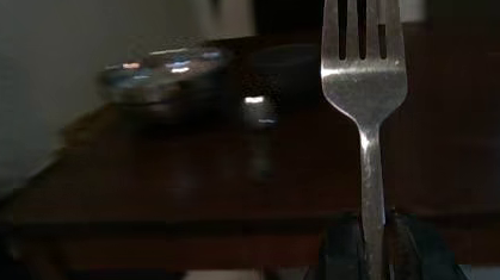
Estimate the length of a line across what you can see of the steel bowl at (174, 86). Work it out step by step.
True size ≈ 15.0 cm
Opposite edges: (103, 95), (225, 80)
Size in the image = √((225 − 103)² + (95 − 80)²) = 123 px
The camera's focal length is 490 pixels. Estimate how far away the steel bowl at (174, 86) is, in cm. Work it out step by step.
Depth = focal length × true size ÷ size in the image = 490 × 15.0 ÷ 123 = 59.8 cm
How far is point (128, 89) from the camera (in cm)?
59.4
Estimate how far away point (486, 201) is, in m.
0.37
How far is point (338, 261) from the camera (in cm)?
8.6
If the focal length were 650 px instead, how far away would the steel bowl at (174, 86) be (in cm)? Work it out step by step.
Depth = focal length × true size ÷ size in the image = 650 × 15.0 ÷ 123 = 79.3 cm
